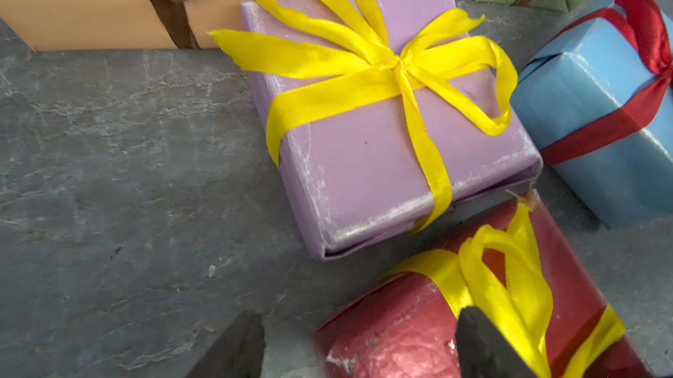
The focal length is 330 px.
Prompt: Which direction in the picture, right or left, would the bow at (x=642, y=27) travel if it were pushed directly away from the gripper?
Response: right

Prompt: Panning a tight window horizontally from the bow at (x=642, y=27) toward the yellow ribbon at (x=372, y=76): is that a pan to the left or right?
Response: left

